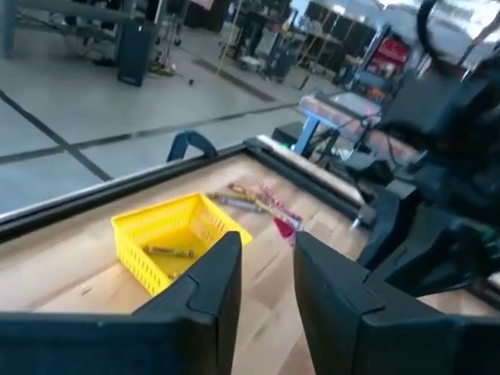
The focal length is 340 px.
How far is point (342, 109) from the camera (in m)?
1.81
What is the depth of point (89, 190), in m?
0.49
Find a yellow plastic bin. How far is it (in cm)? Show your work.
Pixel: (185, 223)
Edges: (122, 262), (218, 208)
Size in pixels = √((218 − 122)² + (262 − 208)²) = 110 px
Physical size ≈ 15.0 cm
Depth = focal length × physical size ÷ size in pixels = 340 × 15.0 ÷ 110 = 46.4 cm
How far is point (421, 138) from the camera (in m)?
0.20
